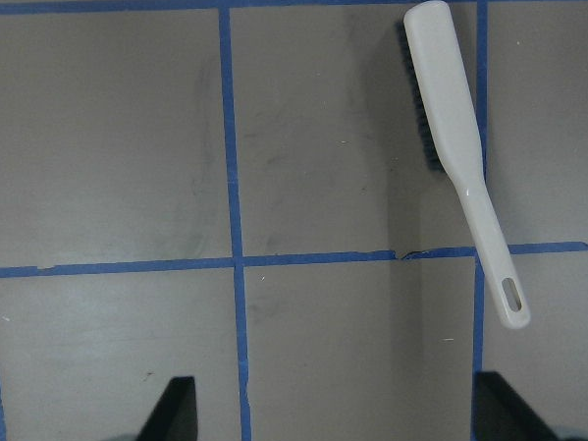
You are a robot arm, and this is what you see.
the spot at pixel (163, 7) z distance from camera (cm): 40.3
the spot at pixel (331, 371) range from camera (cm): 46.2
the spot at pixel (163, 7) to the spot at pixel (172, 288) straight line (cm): 25.8
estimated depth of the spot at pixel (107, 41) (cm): 40.6
